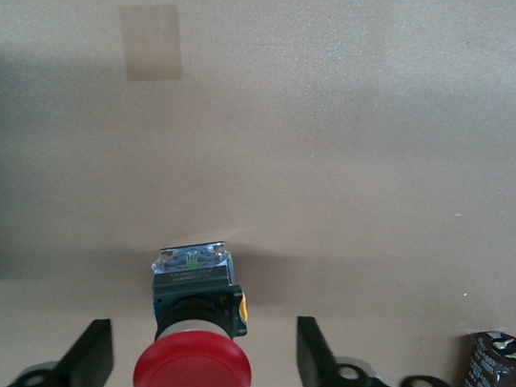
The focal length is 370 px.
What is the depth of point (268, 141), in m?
0.171
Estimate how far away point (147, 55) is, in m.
0.156
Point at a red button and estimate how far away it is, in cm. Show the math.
Position in the image: (193, 373)
Edge pixels: (134, 373), (250, 373)
Size in pixels = 250 - 134 = 116 px
Physical size ~ 3.6 cm
Depth = focal length * physical size / size in pixels = 370 * 3.6 / 116 = 11.5 cm
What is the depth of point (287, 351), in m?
0.208
